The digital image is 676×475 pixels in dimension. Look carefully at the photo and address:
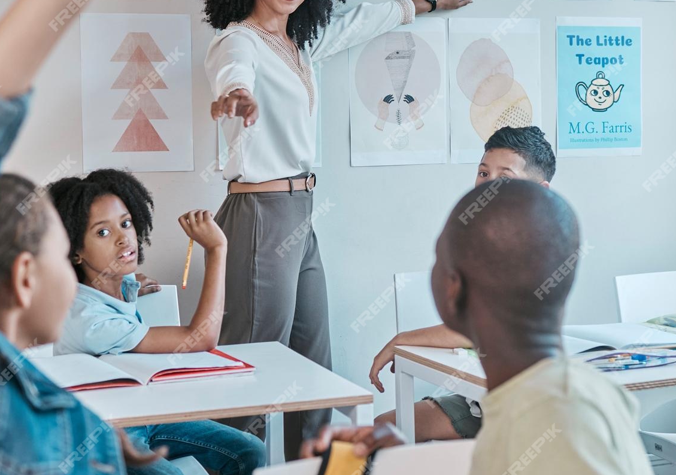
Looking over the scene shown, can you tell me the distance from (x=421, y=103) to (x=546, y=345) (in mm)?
2606

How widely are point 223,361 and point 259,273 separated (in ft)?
2.28

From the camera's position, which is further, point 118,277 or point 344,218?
point 344,218

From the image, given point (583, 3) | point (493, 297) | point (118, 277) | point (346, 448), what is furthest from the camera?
point (583, 3)

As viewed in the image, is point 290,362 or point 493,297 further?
point 290,362

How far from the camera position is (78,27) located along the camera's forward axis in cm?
325

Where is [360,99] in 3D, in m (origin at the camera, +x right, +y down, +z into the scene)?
(0.08, -0.47, 3.57)

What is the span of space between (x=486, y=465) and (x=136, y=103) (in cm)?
247

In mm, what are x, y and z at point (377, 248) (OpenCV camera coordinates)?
(137, 38, 3637)

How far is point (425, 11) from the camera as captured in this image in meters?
3.56

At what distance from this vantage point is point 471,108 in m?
3.71

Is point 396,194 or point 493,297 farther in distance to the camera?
point 396,194

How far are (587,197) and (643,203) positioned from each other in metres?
0.25

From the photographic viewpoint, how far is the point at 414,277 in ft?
10.4

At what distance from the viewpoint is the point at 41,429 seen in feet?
3.43

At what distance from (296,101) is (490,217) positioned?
219 centimetres

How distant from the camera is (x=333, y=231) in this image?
3.59m

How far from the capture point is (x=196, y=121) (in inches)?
133

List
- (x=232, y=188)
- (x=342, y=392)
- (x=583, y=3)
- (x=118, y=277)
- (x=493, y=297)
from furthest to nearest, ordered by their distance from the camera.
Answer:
1. (x=583, y=3)
2. (x=232, y=188)
3. (x=118, y=277)
4. (x=342, y=392)
5. (x=493, y=297)

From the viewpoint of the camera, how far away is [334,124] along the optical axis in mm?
3554

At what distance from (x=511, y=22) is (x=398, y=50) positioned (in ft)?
1.46

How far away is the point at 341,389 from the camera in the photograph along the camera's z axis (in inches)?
89.9

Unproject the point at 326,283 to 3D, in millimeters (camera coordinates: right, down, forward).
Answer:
(-39, 155, 3545)
